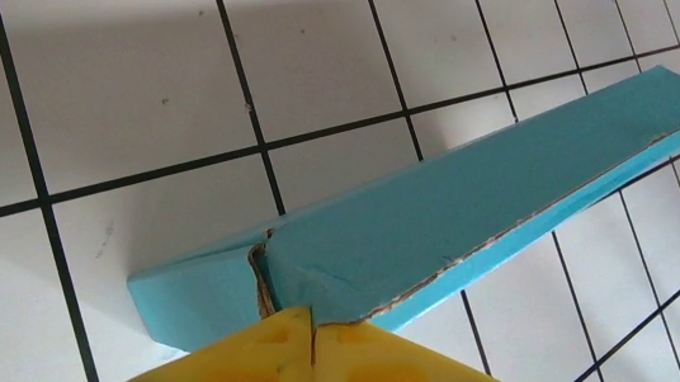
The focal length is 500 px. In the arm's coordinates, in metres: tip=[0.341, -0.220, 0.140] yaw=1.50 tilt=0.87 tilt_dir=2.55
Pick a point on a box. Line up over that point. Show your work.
Box: pixel (467, 203)
Where the gripper would land: (176, 316)
Gap right in the image ≈ 0.038 m
Gap up in the image ≈ 0.028 m
Image right, in the arm's axes = (cos(yaw), sin(yaw)) = (cos(1.50), sin(1.50)) = (0.071, 0.997)
Image up, in the arm's axes = (-sin(yaw), cos(yaw)) = (-0.997, 0.071)
Move = gap right × image right + gap up × image up = 0.038 × (0.071, 0.997) + 0.028 × (-0.997, 0.071) = (-0.025, 0.040) m
Target = tip + move = (0.341, -0.220) + (-0.025, 0.040) = (0.316, -0.180) m
Length of the move = √((-0.025)² + 0.040²) = 0.047 m
Already lined up (within 0.02 m)? 0.047 ≥ 0.02, so no
